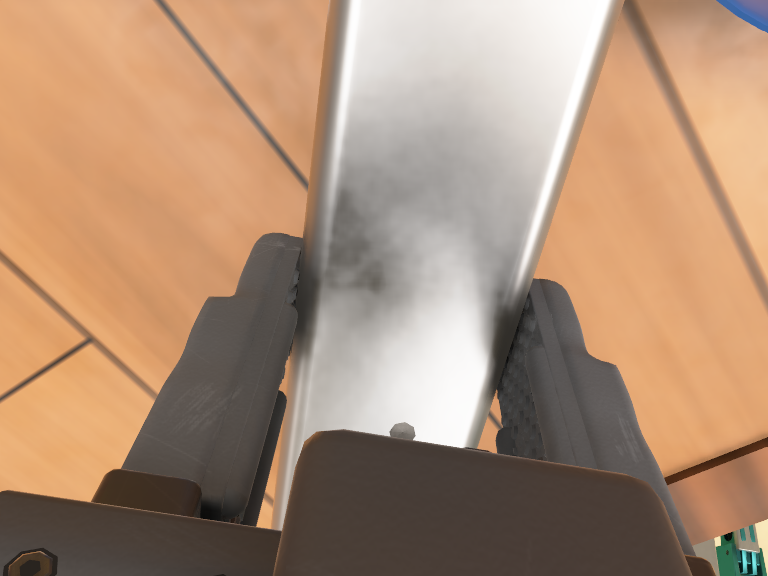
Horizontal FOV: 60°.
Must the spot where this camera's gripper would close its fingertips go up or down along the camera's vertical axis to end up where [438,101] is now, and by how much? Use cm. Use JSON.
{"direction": "up", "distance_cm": 3.8}

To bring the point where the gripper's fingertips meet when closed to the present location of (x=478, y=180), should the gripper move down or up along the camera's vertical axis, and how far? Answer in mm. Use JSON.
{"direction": "up", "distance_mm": 25}

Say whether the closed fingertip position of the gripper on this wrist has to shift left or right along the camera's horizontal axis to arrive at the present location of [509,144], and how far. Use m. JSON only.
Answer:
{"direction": "right", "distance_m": 0.018}

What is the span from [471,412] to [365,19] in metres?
0.090

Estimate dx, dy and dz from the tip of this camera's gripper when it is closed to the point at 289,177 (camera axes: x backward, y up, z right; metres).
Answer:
(-0.100, 0.048, -0.042)

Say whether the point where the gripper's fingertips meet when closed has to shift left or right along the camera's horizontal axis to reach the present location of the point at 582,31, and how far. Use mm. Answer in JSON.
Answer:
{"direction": "right", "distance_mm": 28}

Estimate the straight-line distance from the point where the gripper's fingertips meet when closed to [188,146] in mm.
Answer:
138

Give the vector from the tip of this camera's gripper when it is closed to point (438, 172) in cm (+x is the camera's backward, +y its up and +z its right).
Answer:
(3.4, 2.6, 0.5)

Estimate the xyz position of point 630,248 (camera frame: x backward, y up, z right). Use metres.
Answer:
(-0.268, 0.016, 0.100)

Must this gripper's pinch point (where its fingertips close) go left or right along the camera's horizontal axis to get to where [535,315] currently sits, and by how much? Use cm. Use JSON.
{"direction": "right", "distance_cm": 2.7}

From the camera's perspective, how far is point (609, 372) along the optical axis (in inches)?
4.88

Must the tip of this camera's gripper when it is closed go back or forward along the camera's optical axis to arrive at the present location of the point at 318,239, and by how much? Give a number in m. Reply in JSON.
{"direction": "back", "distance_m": 0.024}

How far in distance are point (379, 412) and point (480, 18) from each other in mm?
89

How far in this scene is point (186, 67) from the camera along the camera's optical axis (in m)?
0.238

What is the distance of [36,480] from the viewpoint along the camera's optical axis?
1.168ft

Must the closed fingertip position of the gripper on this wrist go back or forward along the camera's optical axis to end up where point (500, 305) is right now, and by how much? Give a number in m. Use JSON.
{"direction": "back", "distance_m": 0.019}

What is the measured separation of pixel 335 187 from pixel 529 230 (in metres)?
0.039

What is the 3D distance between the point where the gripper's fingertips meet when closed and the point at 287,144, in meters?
0.118

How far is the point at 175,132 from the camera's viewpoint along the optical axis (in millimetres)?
251

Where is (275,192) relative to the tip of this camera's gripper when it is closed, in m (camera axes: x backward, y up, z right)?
(-0.104, 0.042, -0.048)
